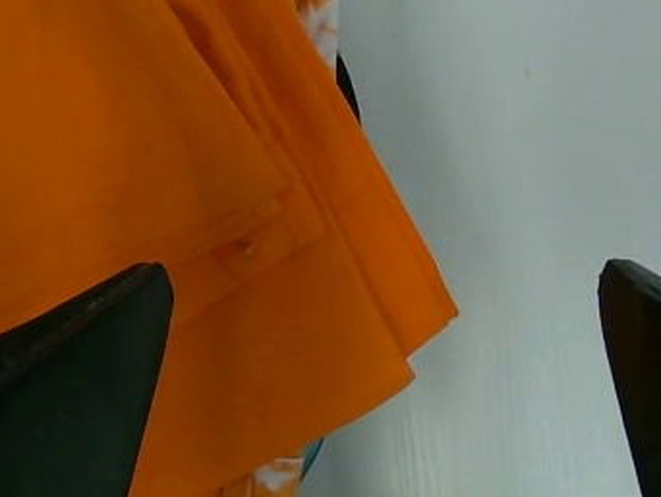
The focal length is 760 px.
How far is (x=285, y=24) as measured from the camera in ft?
1.024

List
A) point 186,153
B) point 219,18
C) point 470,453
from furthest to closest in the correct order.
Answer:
point 470,453 > point 219,18 > point 186,153

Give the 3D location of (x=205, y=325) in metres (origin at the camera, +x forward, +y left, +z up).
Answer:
(0.313, 0.050, -0.031)

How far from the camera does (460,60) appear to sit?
0.455m

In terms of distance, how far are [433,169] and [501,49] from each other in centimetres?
8.8

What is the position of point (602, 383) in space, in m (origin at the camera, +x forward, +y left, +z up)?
(0.430, -0.155, -0.077)

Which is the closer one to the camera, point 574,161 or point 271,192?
point 271,192

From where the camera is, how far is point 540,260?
17.30 inches

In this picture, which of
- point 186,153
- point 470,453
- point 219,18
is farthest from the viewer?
point 470,453

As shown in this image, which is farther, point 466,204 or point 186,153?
point 466,204

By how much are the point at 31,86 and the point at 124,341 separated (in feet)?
0.574

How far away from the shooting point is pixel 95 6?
0.264 meters

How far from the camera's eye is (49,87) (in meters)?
0.271

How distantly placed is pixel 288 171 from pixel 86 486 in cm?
20.1

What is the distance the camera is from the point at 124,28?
0.264 meters

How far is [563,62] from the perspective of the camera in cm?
45.3

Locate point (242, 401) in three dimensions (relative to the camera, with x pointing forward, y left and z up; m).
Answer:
(0.317, 0.035, -0.062)

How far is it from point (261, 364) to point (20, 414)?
0.730 ft

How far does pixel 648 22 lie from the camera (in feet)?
1.490

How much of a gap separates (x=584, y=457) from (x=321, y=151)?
24.1 cm

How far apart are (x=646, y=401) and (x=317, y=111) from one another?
0.716 feet

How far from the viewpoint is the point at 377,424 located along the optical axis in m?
0.432
